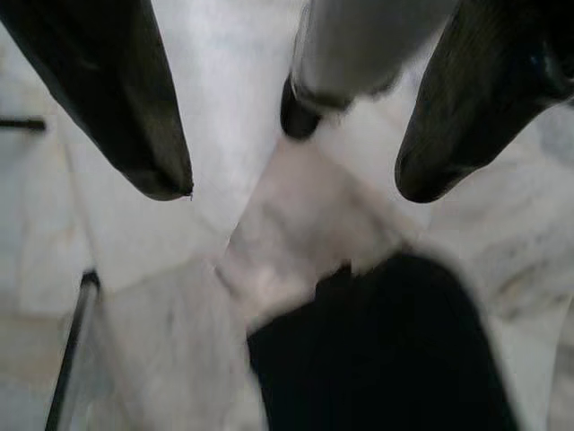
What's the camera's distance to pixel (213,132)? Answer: 61.3 cm
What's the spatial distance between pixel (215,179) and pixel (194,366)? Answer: 34.3 cm
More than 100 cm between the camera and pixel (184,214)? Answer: No
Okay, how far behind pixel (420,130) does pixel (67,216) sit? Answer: 53.2 cm
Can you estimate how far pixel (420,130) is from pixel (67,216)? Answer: 67.3 cm
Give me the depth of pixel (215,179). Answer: 62.3 cm
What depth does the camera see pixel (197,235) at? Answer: 63.2 cm
